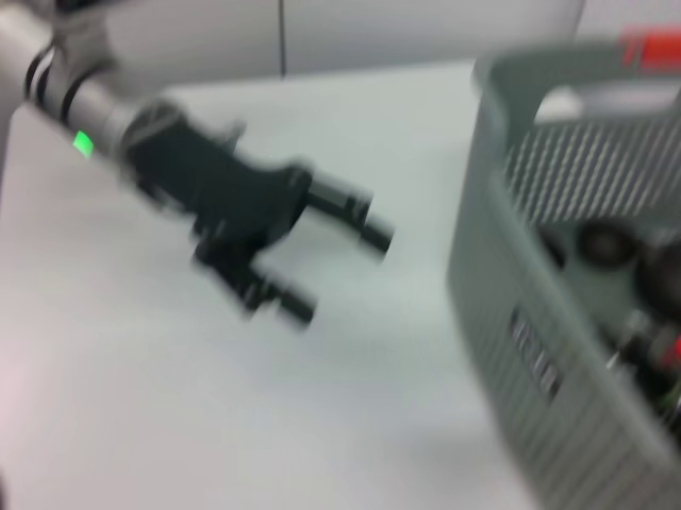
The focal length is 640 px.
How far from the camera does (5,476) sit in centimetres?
40.8

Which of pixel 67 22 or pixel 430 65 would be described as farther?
pixel 430 65

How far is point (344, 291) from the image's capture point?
0.522m

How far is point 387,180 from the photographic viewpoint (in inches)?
24.38

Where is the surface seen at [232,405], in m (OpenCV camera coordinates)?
(-0.079, 0.103, 0.448)

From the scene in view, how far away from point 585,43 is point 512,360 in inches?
8.53

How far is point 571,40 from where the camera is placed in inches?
16.98

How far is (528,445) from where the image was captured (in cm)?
40.0

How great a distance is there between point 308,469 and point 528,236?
0.206 meters

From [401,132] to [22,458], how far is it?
451mm

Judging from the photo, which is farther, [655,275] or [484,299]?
[655,275]

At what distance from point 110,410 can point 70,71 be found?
222 mm

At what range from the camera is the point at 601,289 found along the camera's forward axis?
0.525 meters

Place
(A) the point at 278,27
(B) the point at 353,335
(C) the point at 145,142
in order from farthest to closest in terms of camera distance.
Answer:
(A) the point at 278,27
(B) the point at 353,335
(C) the point at 145,142

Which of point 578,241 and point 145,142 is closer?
point 145,142

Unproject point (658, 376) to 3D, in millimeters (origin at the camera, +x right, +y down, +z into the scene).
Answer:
(222, 85, 464)

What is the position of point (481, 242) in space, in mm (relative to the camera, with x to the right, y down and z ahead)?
(89, -9, 425)

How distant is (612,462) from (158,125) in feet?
1.021

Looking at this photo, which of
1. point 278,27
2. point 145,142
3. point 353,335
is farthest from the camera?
point 278,27

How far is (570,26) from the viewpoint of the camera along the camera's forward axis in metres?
0.808

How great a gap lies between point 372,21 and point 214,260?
1.607 feet

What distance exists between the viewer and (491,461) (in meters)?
0.427

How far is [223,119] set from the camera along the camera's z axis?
0.672 meters
